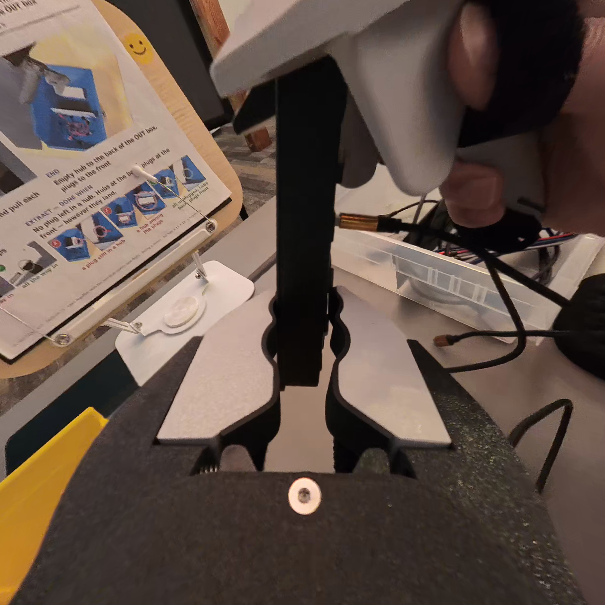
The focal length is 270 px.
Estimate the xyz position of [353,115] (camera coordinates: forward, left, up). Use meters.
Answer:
(0.131, -0.025, 0.090)

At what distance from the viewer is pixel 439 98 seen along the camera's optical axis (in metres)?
0.075

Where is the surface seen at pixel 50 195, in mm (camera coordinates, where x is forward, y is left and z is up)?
(264, 240, 102)

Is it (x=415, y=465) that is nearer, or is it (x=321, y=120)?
(x=415, y=465)

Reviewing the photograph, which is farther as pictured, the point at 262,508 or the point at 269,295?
the point at 269,295

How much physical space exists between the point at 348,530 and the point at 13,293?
355 mm

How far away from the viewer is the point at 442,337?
290 millimetres

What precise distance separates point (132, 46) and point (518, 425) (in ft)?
1.704

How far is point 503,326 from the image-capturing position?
0.262 meters

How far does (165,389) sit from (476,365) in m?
0.290

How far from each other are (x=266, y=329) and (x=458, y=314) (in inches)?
10.83

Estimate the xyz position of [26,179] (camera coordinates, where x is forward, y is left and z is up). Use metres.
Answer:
(0.254, 0.253, 0.112)

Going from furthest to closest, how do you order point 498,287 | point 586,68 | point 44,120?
point 44,120 → point 498,287 → point 586,68

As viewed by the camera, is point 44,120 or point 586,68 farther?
point 44,120

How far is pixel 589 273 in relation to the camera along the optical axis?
11.69 inches

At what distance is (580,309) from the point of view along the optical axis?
0.847ft

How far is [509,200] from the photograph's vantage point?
118mm

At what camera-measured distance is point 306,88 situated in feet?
0.265

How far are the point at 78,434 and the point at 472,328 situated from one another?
1.368 feet

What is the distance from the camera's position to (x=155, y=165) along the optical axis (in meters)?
0.304

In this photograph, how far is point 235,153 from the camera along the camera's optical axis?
10.190ft

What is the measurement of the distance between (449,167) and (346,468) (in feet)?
0.849

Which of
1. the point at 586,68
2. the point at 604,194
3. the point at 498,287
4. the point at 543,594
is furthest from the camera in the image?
the point at 498,287
